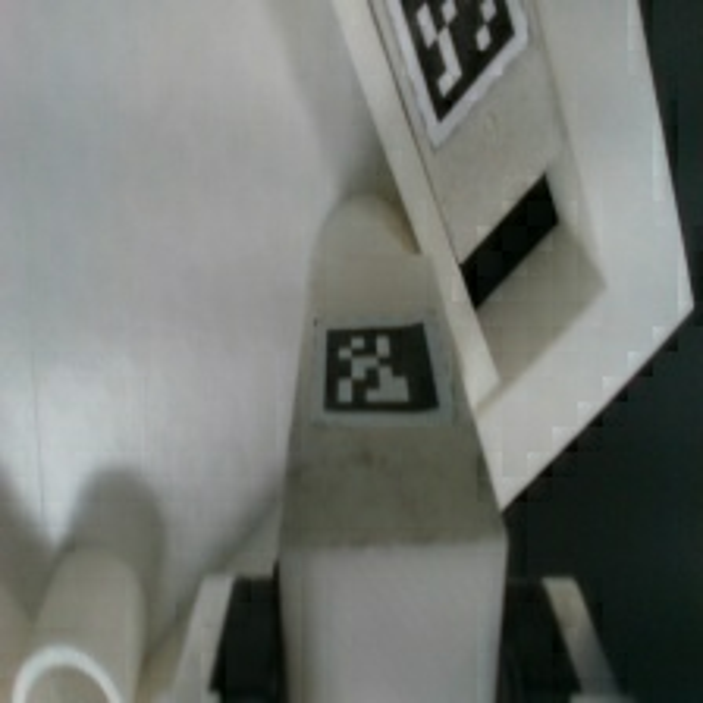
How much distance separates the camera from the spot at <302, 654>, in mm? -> 67 millimetres.
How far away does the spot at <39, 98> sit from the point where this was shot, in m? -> 0.132 metres.
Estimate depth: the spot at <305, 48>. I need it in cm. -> 13.5 centimetres.
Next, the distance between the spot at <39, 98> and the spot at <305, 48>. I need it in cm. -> 7.1 centimetres.
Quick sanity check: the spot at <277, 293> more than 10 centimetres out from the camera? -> Yes.
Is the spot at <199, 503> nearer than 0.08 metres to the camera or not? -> No.
